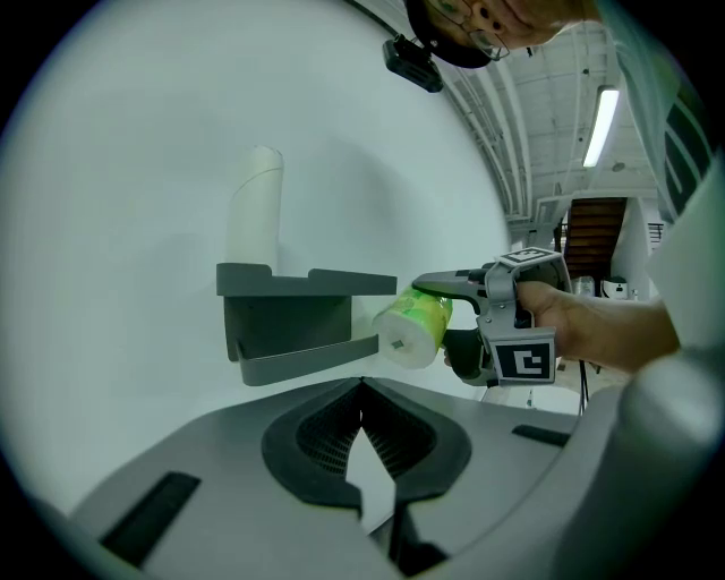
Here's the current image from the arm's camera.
[INFO] viewer distance to the holder located at x=298, y=320: 8.0 in.
[INFO] the roll located at x=409, y=327 depth: 7.8 in.
[INFO] pixel x=391, y=240 camera depth: 12.0 in.
[INFO] pixel x=433, y=356 distance to camera: 7.8 in.
[INFO] depth offset pixel x=483, y=368 relative to pixel x=347, y=273: 1.0 in.
